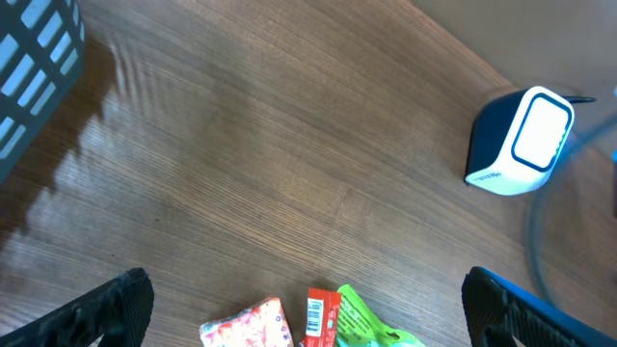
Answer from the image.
- State whether the green packet at <362, 332> appears left or right of the gripper.
- Right.
- To get the small red-and-white packet at <324, 299> straight ahead of the gripper, up or down in its camera view?
- Down.
- With respect to the gripper, is the small red-and-white packet at <324, 299> located on the left or on the right?
- Right.
- Teleop check — nudging the hand 0.3 meters forward, would it still be short of the small red-and-white packet at <324, 299>? Answer yes or no.
- No.
